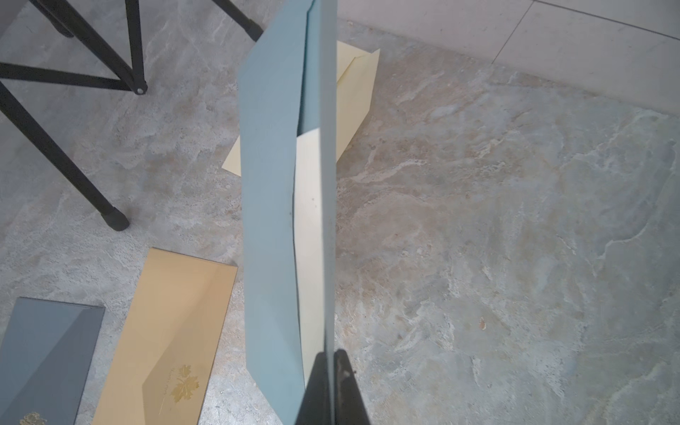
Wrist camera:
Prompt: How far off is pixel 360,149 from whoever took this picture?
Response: 30.4 cm

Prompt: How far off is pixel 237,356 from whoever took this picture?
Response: 25.7 cm

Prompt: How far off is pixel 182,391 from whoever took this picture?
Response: 25.2 cm

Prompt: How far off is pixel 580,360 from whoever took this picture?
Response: 24.1 cm

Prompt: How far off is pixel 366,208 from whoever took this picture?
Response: 28.7 cm

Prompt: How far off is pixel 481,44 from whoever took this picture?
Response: 30.3 cm

